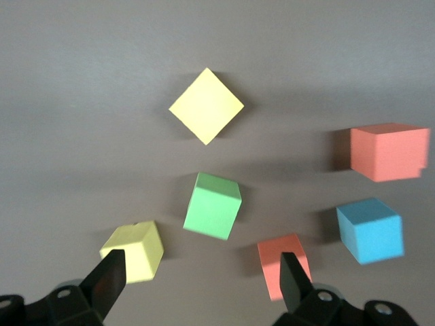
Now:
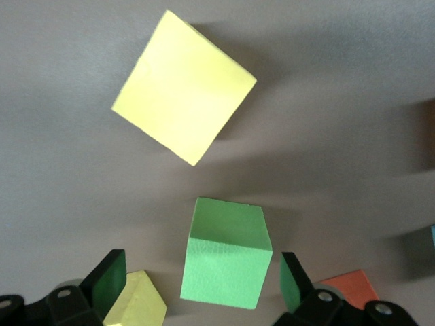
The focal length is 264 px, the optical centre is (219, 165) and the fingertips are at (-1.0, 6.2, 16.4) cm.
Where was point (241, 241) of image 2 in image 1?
[224, 193]
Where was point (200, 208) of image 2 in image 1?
[200, 176]
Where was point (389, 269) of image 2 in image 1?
[311, 234]
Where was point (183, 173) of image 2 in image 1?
[192, 156]
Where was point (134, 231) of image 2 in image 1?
[154, 191]
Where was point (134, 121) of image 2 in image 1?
[179, 116]
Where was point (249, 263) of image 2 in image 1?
[227, 207]
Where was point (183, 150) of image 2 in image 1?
[202, 135]
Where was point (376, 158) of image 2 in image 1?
[306, 160]
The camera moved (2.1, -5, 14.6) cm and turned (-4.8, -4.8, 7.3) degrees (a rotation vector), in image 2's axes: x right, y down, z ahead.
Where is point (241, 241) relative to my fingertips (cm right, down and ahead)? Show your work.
Match in image 1: (224, 193)
Lens distortion: small
With the camera's turn undone = (224, 193) rotated by (4.8, 4.8, -7.3) degrees = (248, 169)
Shift in y = 169 - 241 = -72 px
Pixels from centre = 169 - 165 = 4 px
Depth = (focal length × move down - pixels from centre × move ahead) / shift = (264 × (-5) - 4 × 14.6) / (-72) = (-1320 - 58.4) / (-72) = -1378.4 / (-72) = 19.1 cm
Right of the camera = (x - centre x) × depth / focal length = (241 - 219) × 19.1 / 264 = 1.6 cm
Down from the camera = (y - centre y) × depth / focal length = (241 - 165) × 19.1 / 264 = 5.5 cm
Offset = (right, down, depth) - fingertips = (1.6, 5.5, 19.1) - (-1.0, 6.2, 16.4) = (2.6, -0.7, 2.7) cm
Between the fingers? no
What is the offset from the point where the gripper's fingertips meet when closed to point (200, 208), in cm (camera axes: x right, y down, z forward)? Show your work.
Match in image 1: (200, 176)
Lens distortion: small
With the camera's turn undone = (200, 176) rotated by (4.8, 4.8, -7.3) degrees = (222, 155)
Shift in y = 155 - 208 = -53 px
Pixels from centre = 155 - 165 = -10 px
Depth = (focal length × move down - pixels from centre × move ahead) / shift = (264 × (-5) - (-10) × 14.6) / (-53) = (-1320 - (-146)) / (-53) = -1174 / (-53) = 22.2 cm
Right of the camera = (x - centre x) × depth / focal length = (200 - 219) × 22.2 / 264 = -1.6 cm
Down from the camera = (y - centre y) × depth / focal length = (208 - 165) × 22.2 / 264 = 3.6 cm
Offset = (right, down, depth) - fingertips = (-1.6, 3.6, 22.2) - (-1.0, 6.2, 16.4) = (-0.6, -2.6, 5.8) cm
Between the fingers? no
